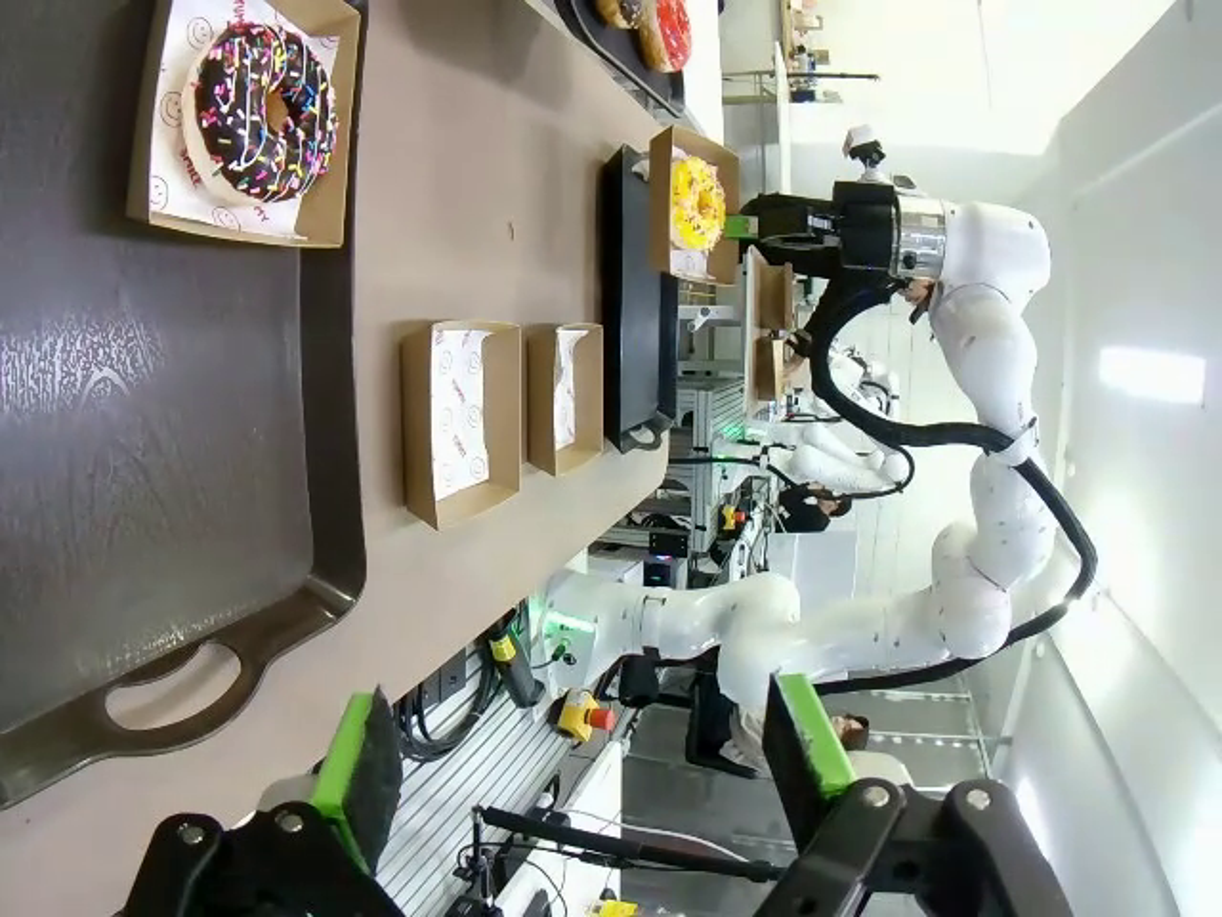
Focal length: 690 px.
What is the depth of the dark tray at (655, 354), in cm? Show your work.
Physical size ≈ 41.6 cm
Edge pixels: (633, 151), (643, 447)
Size in the image = √((643 − 633)² + (447 − 151)²) = 296 px
Depth = focal length × physical size / size in the image = 690 × 41.6 / 296 = 97.0 cm
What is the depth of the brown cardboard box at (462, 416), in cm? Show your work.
Physical size ≈ 15.6 cm
Edge pixels: (460, 321), (465, 518)
Size in the image = √((465 − 460)² + (518 − 321)²) = 197 px
Depth = focal length × physical size / size in the image = 690 × 15.6 / 197 = 54.6 cm
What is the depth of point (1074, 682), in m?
2.98
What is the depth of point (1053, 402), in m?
3.56
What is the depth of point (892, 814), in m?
0.09
